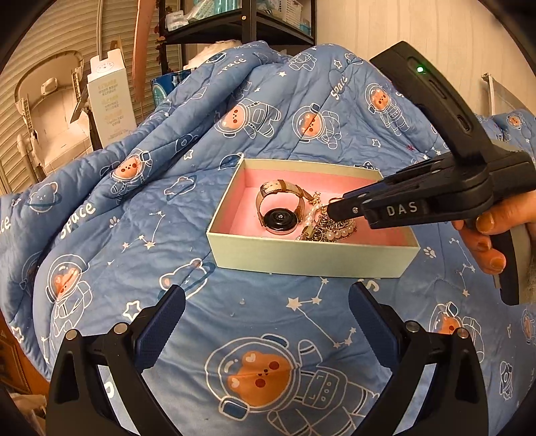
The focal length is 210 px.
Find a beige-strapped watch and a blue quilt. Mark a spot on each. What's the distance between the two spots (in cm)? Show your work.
Beige-strapped watch: pixel (280, 220), depth ≈ 24.1 cm
Blue quilt: pixel (265, 355), depth ≈ 13.5 cm
Offset across the image ≈ 10.6 cm
Depth offset = 24.1 - 13.5 = 10.6 cm
Distance = sqrt(offset across the image^2 + depth offset^2) = sqrt(10.6^2 + 10.6^2) = 15.0 cm
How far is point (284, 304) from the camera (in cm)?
17.1
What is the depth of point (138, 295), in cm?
16.4
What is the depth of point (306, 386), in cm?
11.5
